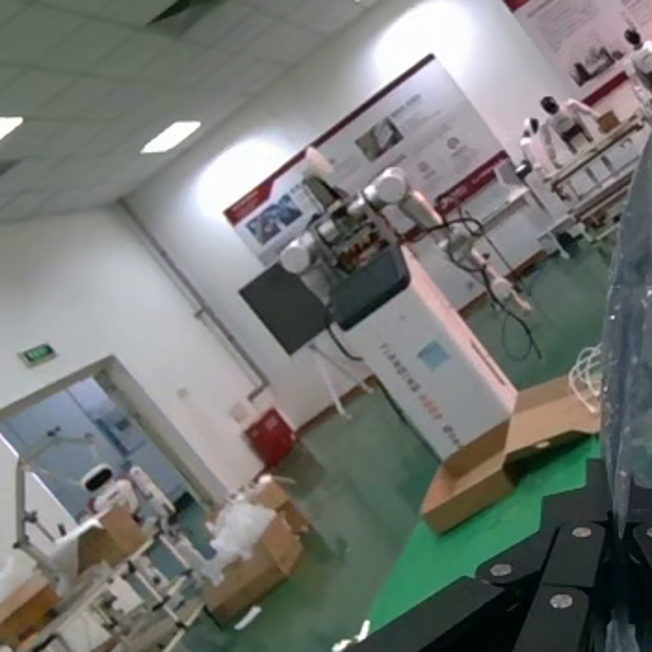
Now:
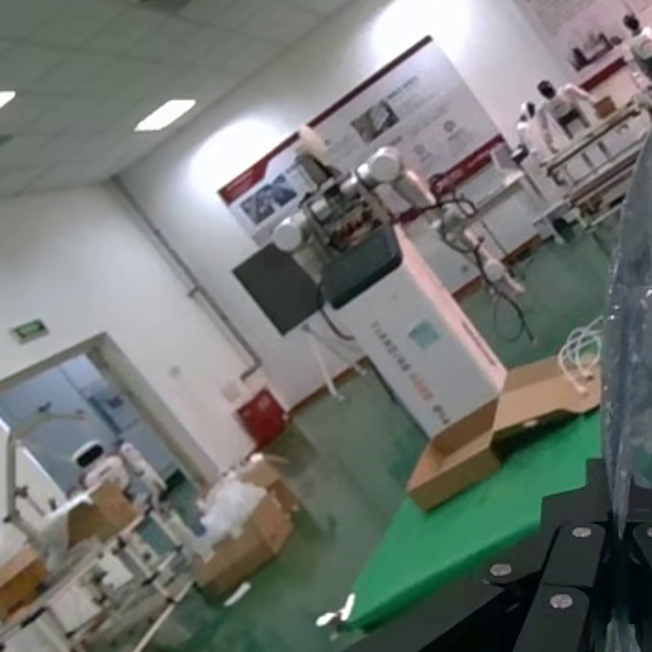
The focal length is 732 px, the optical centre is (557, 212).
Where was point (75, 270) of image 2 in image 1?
[82, 293]
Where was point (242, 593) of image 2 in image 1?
[252, 616]
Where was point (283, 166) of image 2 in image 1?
[288, 186]
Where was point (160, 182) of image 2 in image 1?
[166, 204]
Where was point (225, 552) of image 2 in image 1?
[235, 575]
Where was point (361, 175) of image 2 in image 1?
[368, 197]
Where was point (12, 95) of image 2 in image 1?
[19, 121]
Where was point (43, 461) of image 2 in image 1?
[52, 486]
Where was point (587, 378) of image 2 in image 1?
[598, 397]
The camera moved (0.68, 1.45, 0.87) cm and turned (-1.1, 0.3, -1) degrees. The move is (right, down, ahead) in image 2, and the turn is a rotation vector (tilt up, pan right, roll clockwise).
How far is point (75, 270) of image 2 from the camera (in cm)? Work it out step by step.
In image 1: (82, 293)
Lens distortion: too large to triangulate
Depth by eye: about 816.0 cm
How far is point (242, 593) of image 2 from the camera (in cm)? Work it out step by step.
In image 1: (252, 616)
Lens distortion: too large to triangulate
Depth by eye: about 445.2 cm
